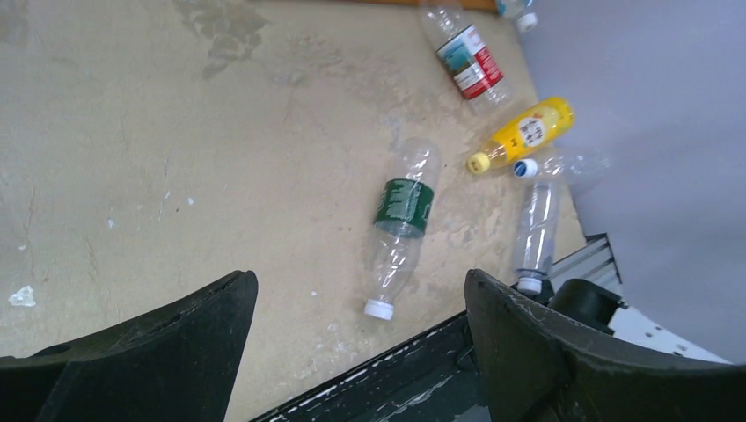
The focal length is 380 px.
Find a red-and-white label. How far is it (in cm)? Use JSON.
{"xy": [464, 54], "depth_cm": 55.1}
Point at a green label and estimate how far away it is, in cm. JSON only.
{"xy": [407, 195], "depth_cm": 44.9}
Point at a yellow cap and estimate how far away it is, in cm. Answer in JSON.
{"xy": [478, 163], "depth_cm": 55.9}
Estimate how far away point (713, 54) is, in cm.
53.1
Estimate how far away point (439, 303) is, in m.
0.515
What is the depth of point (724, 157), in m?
0.553
